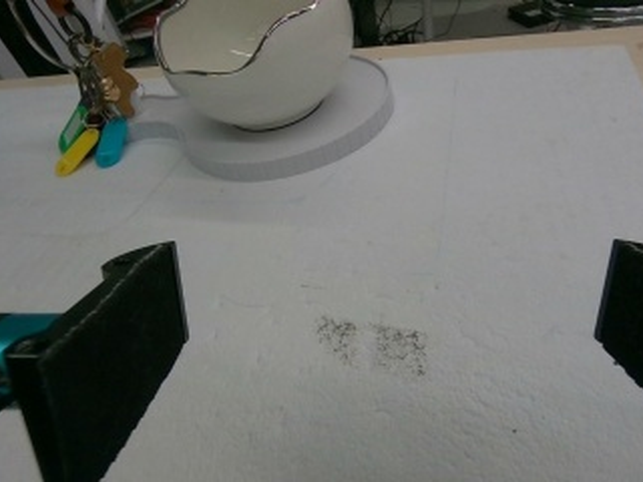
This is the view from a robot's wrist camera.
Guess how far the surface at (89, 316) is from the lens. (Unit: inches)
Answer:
2.6 inches
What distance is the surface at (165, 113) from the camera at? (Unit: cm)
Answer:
37.5 centimeters
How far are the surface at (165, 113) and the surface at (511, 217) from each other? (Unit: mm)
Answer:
292 millimeters
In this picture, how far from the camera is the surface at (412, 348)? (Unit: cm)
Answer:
18.4 centimeters
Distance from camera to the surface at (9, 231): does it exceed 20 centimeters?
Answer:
Yes
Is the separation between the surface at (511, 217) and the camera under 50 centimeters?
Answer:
Yes
